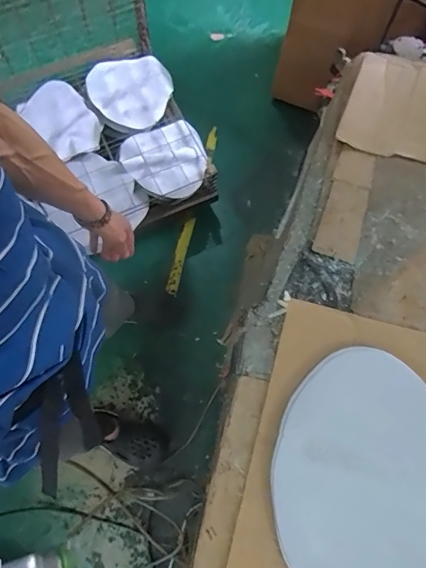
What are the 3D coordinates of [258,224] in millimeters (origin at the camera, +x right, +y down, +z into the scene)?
(178, -230, 1638)

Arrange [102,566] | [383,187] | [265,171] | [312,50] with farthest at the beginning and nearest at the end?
[265,171], [312,50], [102,566], [383,187]

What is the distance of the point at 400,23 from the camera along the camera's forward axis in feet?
4.17

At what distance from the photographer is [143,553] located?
126.7 cm

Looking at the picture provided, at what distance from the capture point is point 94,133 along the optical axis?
1551mm

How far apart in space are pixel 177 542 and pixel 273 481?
83.3cm

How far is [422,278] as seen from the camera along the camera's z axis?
2.517ft

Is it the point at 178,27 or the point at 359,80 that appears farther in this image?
the point at 178,27

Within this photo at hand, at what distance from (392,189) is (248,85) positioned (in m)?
1.35

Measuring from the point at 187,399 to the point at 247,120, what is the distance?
4.135 feet

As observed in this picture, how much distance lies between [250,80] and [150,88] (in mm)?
579

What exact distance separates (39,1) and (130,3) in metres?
0.33

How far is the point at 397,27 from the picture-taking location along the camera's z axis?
128.8cm

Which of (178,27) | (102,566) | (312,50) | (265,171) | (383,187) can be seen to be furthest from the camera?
(178,27)

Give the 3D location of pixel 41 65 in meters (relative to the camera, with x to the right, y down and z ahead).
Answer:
(-0.710, -0.902, 1.743)

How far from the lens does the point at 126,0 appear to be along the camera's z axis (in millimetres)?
1503

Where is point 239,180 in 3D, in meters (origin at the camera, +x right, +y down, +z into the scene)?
(0.112, -0.443, 1.801)

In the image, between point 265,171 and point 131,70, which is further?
point 265,171

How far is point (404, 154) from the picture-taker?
84.3 cm

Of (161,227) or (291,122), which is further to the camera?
(291,122)

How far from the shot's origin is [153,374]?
144.6 centimetres

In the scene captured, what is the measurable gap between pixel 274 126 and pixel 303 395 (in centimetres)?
151.1

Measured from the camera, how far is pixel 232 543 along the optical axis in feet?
2.03
